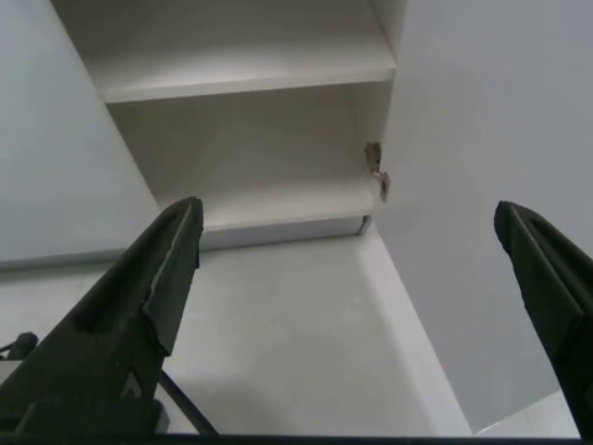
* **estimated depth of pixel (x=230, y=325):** 733 millimeters.
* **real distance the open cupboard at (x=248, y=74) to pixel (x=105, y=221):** 352 millimeters.
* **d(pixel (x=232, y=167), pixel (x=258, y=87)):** 280 millimeters.
